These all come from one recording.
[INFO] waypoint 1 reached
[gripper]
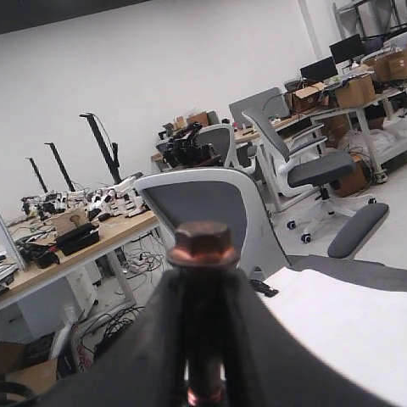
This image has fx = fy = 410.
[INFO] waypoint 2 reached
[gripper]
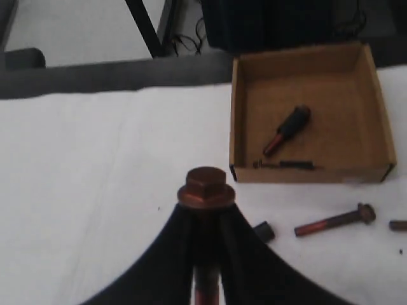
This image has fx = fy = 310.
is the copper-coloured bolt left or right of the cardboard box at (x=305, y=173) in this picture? left
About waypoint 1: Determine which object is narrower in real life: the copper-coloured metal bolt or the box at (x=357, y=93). copper-coloured metal bolt
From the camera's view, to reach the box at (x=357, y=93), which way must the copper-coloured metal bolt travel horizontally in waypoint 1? right
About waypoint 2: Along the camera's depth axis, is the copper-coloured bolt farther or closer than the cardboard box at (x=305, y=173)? closer
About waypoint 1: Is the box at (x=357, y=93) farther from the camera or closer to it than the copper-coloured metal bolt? farther
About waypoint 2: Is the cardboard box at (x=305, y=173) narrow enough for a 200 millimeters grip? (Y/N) Y
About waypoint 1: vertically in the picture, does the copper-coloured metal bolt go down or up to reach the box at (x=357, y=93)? up
